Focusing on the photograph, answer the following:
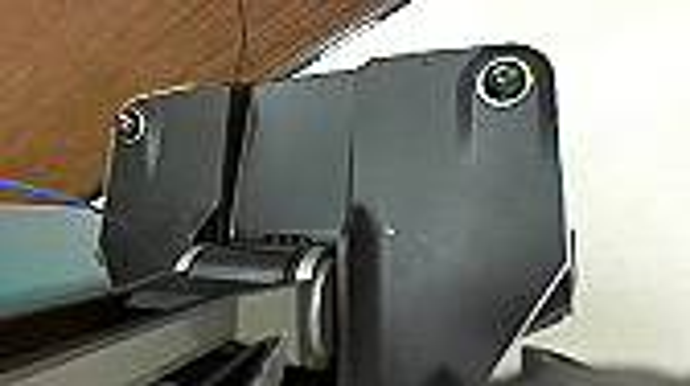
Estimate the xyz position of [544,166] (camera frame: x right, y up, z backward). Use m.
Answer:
(0.203, 0.027, -0.376)

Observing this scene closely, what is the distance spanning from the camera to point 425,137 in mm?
417

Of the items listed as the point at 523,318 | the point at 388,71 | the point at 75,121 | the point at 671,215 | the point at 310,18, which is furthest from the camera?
the point at 75,121

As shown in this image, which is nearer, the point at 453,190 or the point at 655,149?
the point at 453,190

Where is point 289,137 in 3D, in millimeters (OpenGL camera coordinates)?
(-76, 78, -521)

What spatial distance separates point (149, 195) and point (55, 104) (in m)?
0.701

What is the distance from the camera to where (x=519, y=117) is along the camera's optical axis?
0.388m

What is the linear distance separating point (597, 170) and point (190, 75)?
851mm

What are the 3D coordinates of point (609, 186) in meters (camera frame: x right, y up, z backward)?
(0.433, 0.010, -0.604)

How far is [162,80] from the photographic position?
35.33 inches

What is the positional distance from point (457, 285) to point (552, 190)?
0.133 meters

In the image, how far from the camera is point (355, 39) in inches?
28.96

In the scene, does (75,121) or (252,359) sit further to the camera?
(75,121)

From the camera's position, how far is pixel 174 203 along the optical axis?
1.698 ft

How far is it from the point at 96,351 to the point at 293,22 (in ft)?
2.445

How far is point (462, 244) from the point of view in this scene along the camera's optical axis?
1.263 feet

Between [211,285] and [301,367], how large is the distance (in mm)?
109

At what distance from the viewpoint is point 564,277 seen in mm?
356

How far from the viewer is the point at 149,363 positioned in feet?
0.634

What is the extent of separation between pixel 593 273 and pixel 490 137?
1.275 ft

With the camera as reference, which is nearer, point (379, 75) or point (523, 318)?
point (523, 318)

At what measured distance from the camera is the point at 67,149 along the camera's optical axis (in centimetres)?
99.7

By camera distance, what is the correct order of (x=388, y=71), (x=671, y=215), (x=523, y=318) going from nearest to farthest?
(x=523, y=318) → (x=388, y=71) → (x=671, y=215)
